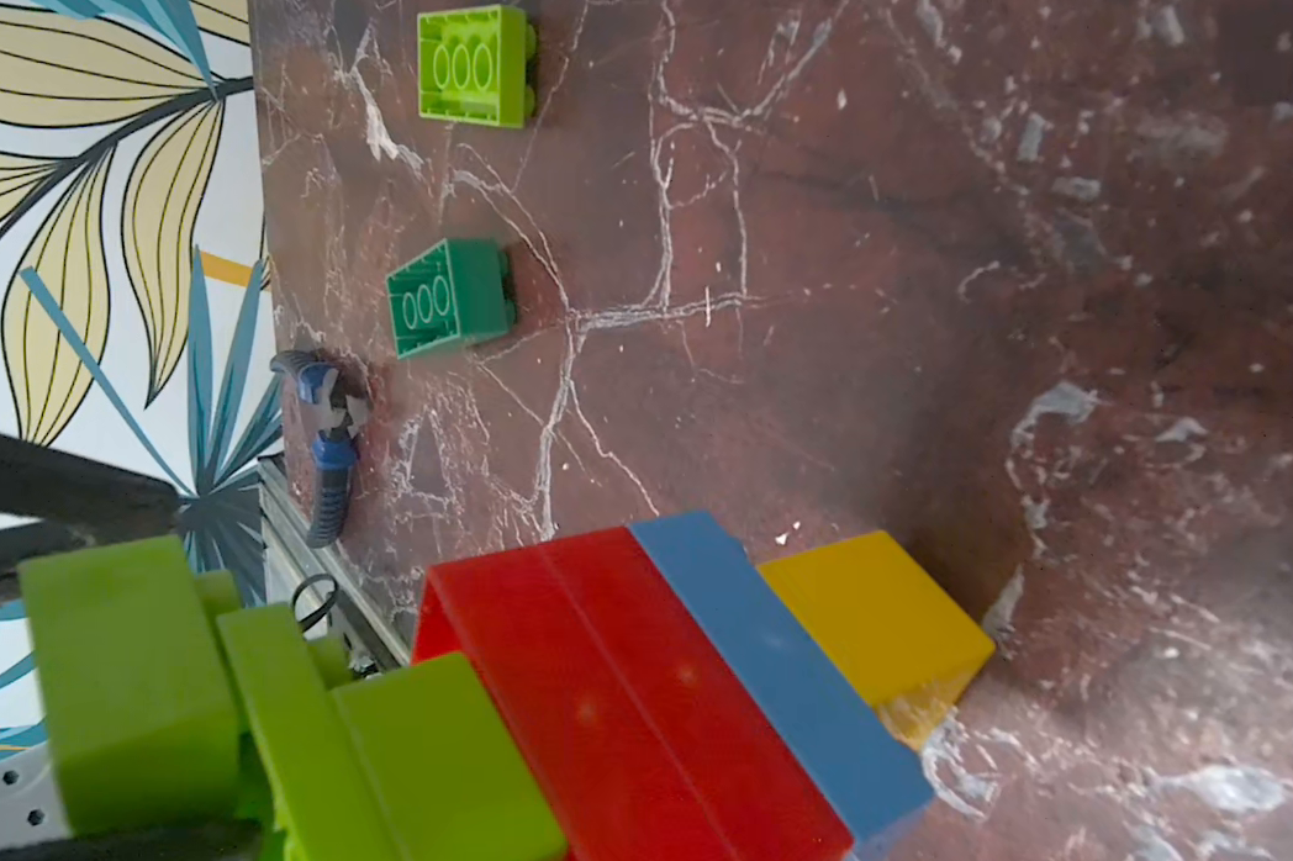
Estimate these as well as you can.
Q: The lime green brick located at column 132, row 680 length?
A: The object referred to as the lime green brick located at column 132, row 680 is roughly 3.6 cm long.
